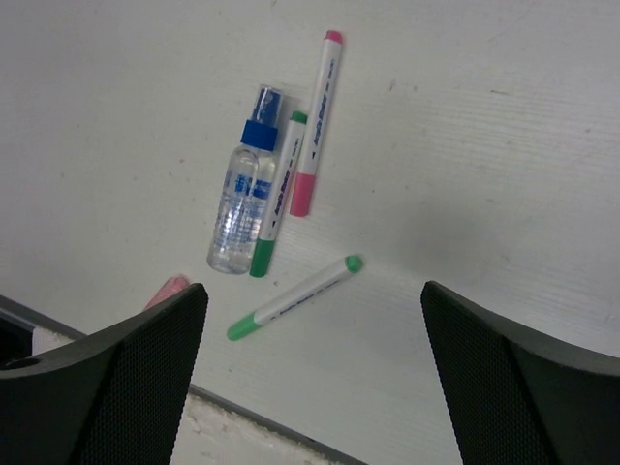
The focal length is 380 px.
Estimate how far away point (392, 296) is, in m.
0.259
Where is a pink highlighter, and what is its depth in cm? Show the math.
Location: (332, 43)
Edge pixels: (297, 216), (336, 31)
Span in pixels = √((336 − 297)² + (216 − 31)²) = 189 px
Physical span ≈ 12.2 cm
Distance = focal length × physical span / span in pixels = 380 × 12.2 / 189 = 24.5 cm
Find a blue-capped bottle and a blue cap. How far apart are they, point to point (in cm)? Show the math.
Blue-capped bottle: pixel (248, 179), depth ≈ 25.9 cm
Blue cap: pixel (259, 135), depth ≈ 25.0 cm
Difference across the image ≈ 2.9 cm
Depth difference = 25.9 − 25.0 = 0.9 cm
Total distance = √(difference across the image² + depth difference²) = √(2.9² + 0.9²) = 3.0 cm
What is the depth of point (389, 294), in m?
0.260
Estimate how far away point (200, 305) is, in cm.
14.1
